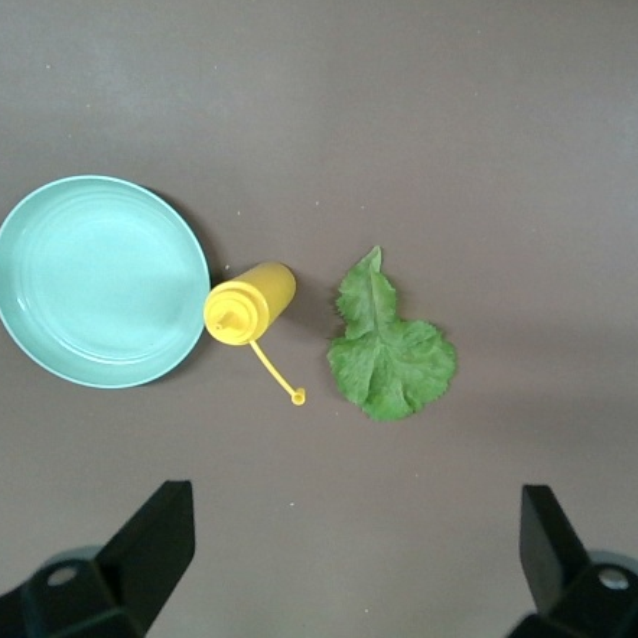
Query: If the arm adds an item to the left end of the row formed by the green lettuce leaf and the yellow squeeze bottle at (243, 306), which one does it go next to, the yellow squeeze bottle at (243, 306) or the green lettuce leaf?
Result: the yellow squeeze bottle
Query: If a robot used the green lettuce leaf's position as its estimate of where the yellow squeeze bottle at (243, 306) is, which way would that estimate be off in the image, left or right?
Result: right
